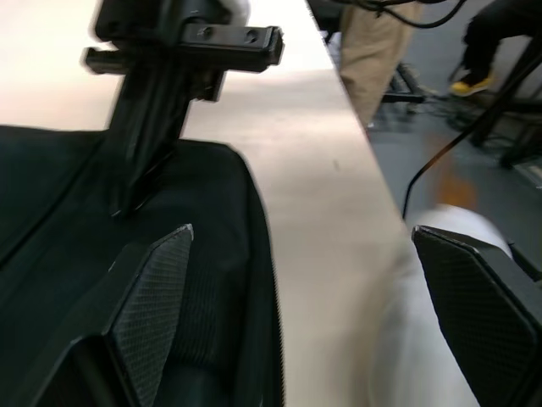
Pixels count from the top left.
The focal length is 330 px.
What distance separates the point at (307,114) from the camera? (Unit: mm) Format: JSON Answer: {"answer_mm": 285}
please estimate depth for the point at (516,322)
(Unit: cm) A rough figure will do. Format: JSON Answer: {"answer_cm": 6}
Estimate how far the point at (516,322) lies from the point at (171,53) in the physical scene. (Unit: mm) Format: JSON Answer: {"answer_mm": 155}
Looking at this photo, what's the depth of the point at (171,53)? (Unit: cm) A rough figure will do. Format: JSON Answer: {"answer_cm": 15}
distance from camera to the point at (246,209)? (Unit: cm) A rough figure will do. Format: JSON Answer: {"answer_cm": 18}
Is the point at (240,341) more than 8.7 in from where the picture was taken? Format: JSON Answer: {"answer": false}
